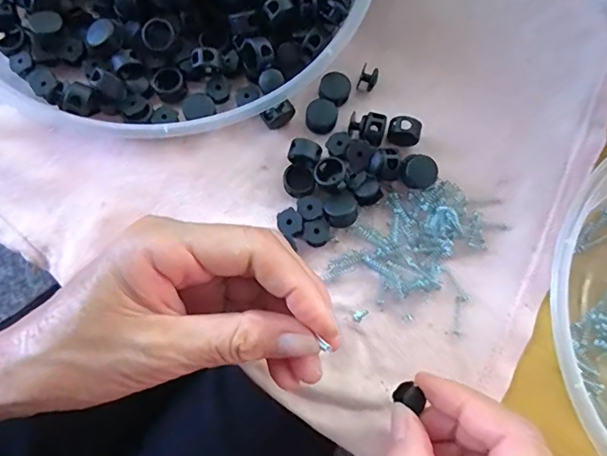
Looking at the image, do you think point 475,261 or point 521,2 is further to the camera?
point 521,2

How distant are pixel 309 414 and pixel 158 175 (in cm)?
14.5

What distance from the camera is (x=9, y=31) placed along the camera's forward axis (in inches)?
10.39

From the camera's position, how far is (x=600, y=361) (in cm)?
24.4

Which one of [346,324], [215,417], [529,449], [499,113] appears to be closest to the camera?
[529,449]

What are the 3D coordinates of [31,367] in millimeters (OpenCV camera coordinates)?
(-101, 51, 179)

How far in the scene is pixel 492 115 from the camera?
279 millimetres

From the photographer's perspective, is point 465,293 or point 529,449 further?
point 465,293

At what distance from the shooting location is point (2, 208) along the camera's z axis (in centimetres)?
24.7

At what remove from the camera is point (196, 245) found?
17.9 centimetres

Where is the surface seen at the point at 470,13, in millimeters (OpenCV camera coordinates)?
(98, -126, 288)

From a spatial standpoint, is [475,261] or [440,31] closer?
[475,261]

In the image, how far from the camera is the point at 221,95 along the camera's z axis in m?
0.259

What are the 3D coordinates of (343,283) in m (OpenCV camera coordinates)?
(0.021, 0.029, 0.251)

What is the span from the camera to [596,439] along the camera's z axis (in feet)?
0.659

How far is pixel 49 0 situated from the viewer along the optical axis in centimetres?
25.8

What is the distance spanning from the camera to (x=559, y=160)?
268 millimetres

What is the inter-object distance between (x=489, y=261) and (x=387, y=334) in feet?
0.217

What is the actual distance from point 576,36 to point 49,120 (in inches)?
11.97

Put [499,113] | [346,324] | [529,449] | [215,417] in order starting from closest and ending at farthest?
[529,449] → [346,324] → [499,113] → [215,417]

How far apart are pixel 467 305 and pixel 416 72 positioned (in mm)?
133

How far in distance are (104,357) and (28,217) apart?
0.364ft

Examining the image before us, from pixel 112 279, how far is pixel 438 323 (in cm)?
15.8
